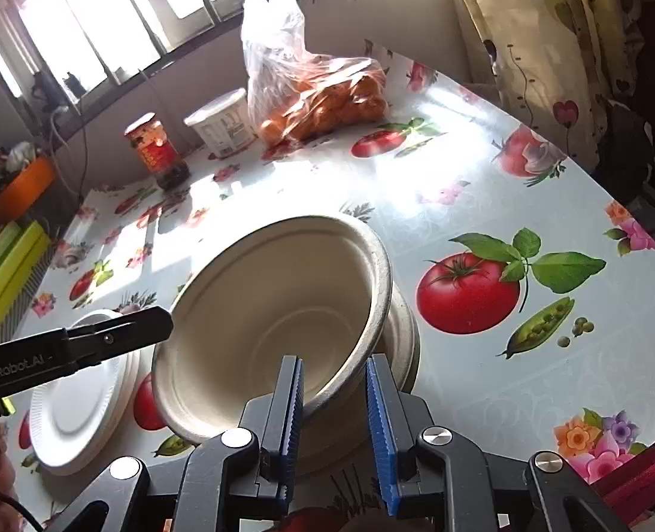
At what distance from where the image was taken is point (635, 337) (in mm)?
152

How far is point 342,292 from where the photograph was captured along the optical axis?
192 millimetres

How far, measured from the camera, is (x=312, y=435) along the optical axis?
13.8 centimetres

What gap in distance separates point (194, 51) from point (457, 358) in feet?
2.574

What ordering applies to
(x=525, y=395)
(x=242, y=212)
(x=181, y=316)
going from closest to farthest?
(x=525, y=395) → (x=181, y=316) → (x=242, y=212)

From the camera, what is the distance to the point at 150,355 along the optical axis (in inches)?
12.17

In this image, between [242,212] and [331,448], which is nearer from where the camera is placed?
[331,448]

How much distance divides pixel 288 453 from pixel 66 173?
1.014m

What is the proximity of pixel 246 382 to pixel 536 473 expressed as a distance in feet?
0.519

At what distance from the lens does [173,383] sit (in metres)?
0.165

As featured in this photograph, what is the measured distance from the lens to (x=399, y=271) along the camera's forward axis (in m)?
0.266

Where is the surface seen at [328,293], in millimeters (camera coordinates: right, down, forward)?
(1, 15, 198)

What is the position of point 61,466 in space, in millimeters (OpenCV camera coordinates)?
(-235, 176, 224)

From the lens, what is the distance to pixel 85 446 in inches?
8.93

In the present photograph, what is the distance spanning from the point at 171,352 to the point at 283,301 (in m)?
0.070

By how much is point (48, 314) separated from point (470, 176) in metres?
0.651

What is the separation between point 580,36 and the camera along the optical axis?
38.6cm

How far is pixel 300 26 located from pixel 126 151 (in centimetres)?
60.1

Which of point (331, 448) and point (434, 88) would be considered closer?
point (331, 448)

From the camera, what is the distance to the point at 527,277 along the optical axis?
0.215 meters

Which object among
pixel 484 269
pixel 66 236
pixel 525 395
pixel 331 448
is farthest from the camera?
pixel 66 236

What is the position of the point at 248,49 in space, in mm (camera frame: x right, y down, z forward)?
(-115, -317, 462)

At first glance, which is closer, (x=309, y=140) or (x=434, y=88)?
(x=434, y=88)
